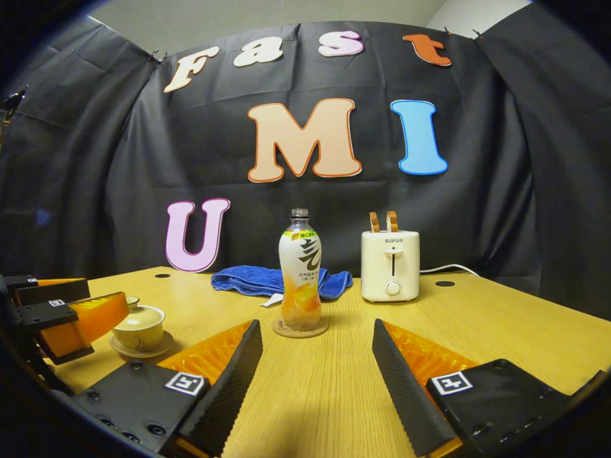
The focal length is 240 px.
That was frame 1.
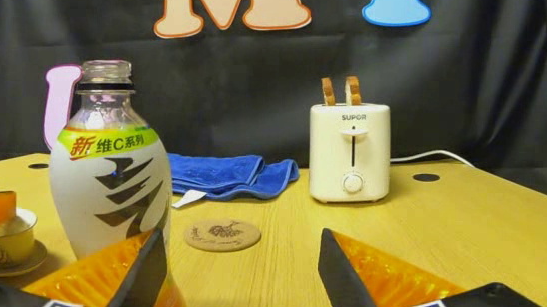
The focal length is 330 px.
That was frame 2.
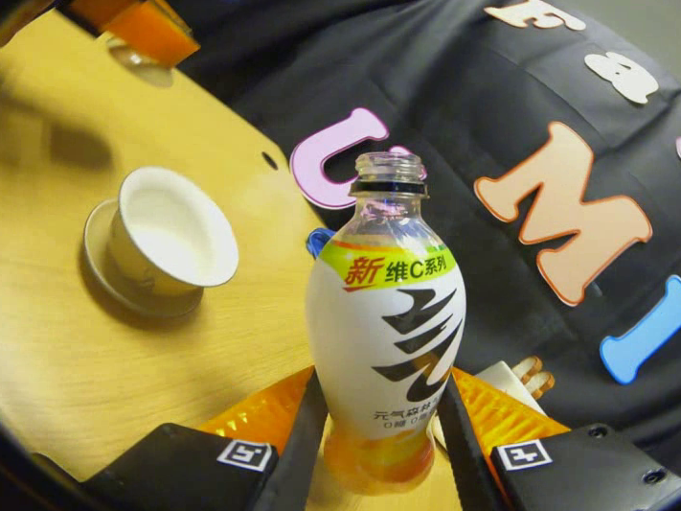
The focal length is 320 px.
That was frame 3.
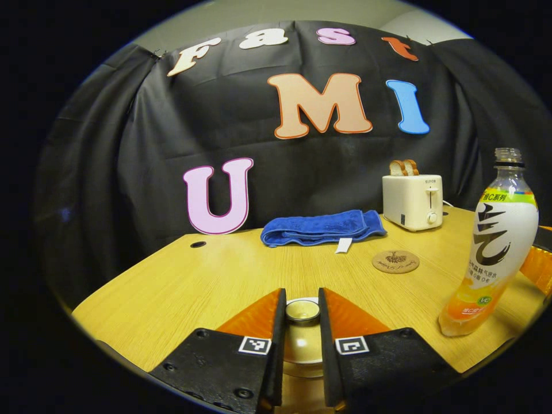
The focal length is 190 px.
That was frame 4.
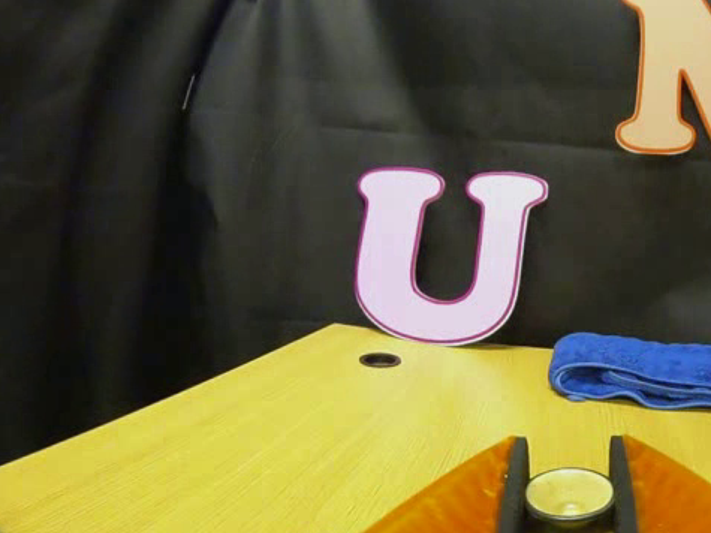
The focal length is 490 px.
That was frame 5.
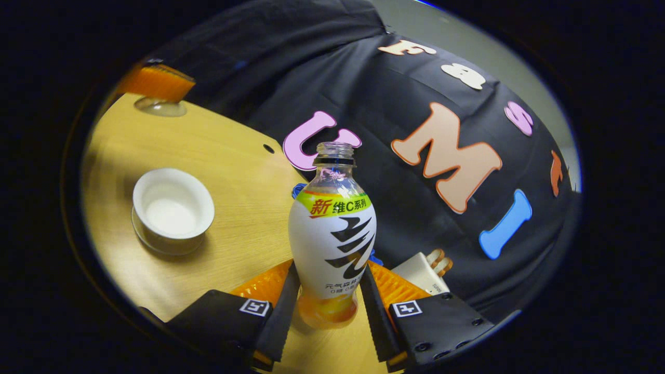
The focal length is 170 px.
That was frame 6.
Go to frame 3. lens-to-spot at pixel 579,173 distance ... 20 inches
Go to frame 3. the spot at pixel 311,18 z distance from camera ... 24 inches
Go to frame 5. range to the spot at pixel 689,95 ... 20 inches
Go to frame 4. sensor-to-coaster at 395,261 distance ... 10 inches
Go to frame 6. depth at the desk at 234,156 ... 17 inches
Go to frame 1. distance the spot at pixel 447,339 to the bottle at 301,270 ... 10 inches
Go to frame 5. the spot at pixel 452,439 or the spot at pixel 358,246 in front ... the spot at pixel 452,439
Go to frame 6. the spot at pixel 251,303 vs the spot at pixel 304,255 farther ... the spot at pixel 304,255
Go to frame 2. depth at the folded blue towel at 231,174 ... 24 inches
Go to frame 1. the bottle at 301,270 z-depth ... 13 inches
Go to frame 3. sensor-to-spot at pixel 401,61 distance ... 30 inches
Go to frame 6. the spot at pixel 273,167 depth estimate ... 23 inches
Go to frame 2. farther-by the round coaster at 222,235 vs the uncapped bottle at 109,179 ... 10 inches
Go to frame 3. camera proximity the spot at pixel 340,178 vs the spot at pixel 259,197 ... the spot at pixel 259,197
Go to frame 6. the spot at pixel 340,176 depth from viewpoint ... 4 inches
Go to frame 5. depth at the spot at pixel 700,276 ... 22 inches
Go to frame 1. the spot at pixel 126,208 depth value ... 35 inches
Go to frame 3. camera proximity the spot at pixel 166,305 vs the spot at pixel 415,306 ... the spot at pixel 415,306
